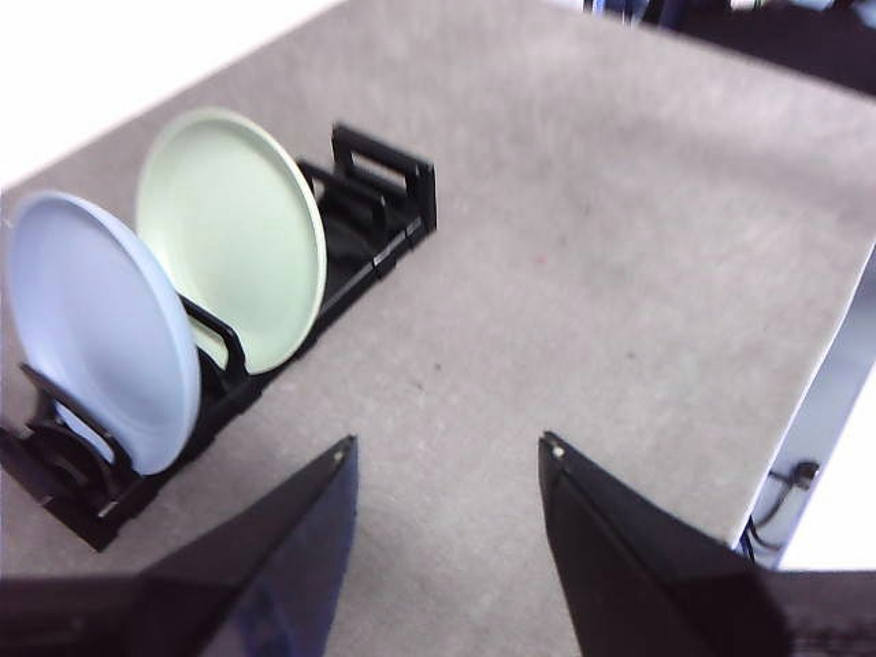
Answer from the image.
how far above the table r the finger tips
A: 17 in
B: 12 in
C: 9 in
B
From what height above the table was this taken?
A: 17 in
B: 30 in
A
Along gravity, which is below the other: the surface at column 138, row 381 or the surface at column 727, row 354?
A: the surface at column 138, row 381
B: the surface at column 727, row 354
B
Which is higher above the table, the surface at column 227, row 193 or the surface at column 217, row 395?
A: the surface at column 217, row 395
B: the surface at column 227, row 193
B
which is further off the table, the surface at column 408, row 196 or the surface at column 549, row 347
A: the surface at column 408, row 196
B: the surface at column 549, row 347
A
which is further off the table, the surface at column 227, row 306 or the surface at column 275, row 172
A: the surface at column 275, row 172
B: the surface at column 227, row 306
A
